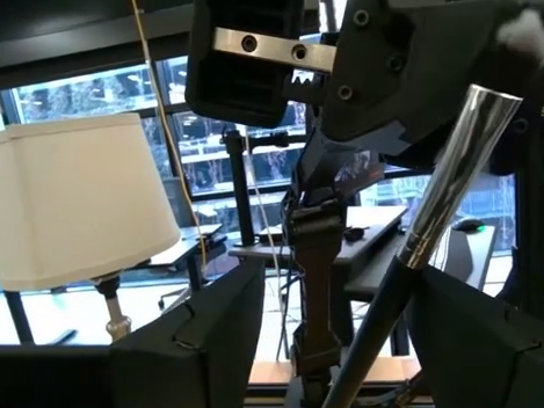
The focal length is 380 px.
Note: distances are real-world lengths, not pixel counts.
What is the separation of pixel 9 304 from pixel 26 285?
270.0 cm

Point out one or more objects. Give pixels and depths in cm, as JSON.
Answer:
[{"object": "brush handle", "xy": [445, 194], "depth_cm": 7.4}]

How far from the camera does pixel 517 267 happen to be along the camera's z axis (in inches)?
21.34

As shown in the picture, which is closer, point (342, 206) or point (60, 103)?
point (342, 206)

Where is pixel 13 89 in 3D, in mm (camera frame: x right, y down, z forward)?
(-2344, -1039, 3564)

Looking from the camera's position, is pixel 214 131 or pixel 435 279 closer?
pixel 435 279

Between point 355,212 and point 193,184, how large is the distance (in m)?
2.41

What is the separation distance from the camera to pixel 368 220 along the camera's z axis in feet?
4.51

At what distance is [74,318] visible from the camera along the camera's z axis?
334.8 cm

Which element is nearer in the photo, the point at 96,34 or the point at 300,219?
the point at 300,219

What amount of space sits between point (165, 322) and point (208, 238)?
2.46m

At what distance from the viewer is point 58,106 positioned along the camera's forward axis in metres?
3.55

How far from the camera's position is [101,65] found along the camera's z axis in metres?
3.32

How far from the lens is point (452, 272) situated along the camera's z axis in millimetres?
975

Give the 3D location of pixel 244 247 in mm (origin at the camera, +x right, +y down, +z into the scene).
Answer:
(-93, 151, 1310)

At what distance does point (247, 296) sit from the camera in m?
0.08

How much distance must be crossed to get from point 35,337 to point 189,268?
5.503ft

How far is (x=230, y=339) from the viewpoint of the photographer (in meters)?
0.07
